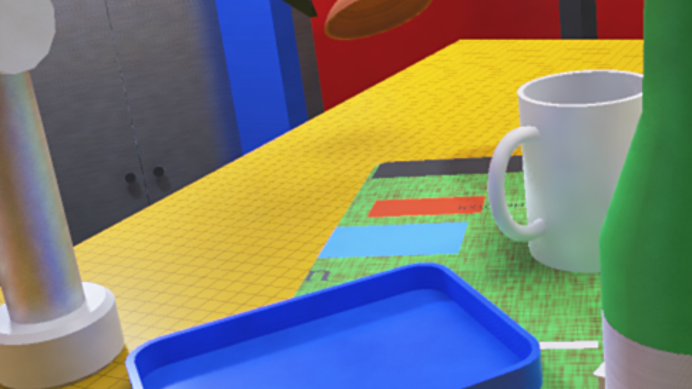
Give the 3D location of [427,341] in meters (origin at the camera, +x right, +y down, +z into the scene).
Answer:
(0.044, 0.079, 0.508)

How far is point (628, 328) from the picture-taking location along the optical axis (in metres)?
0.265

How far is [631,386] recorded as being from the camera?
271mm

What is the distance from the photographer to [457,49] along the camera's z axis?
1.214 m

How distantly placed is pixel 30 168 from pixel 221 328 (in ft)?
0.427

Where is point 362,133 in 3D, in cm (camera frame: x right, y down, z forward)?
(1.6, -5.9, 90.7)

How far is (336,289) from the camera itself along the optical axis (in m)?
0.549

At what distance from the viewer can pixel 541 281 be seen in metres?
0.560

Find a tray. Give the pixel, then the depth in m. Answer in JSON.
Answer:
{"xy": [342, 359], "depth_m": 0.503}

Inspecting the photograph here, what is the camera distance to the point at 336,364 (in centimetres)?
50.0

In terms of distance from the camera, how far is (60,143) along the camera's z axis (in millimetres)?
2056

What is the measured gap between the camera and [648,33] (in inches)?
9.74

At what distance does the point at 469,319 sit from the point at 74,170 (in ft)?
5.545
